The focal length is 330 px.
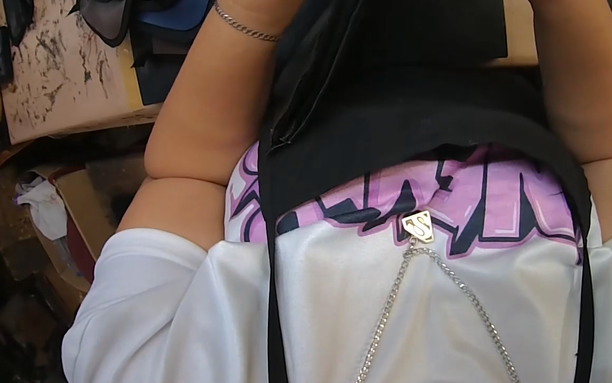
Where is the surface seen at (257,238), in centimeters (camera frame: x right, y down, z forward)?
(-2.9, 2.7, 18.8)

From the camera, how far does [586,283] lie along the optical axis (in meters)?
0.133

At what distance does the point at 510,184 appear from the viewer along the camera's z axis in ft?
0.526

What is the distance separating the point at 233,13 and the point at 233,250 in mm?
135

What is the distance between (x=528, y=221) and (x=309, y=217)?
126mm

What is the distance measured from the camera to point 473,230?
165 millimetres

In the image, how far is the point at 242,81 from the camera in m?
0.207

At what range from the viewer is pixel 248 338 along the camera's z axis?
0.496 ft

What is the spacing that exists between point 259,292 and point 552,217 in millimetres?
171

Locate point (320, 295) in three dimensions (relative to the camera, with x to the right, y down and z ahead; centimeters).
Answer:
(0.6, 5.3, 15.8)

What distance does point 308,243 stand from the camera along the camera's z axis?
0.536 ft

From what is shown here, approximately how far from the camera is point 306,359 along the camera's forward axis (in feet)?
0.466

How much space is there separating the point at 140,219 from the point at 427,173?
0.192 m

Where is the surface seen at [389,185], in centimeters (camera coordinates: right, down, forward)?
(4.6, -0.3, 17.5)

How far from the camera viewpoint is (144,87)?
1.112 feet

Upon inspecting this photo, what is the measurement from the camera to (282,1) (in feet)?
0.519

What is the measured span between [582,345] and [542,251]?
6.5 cm
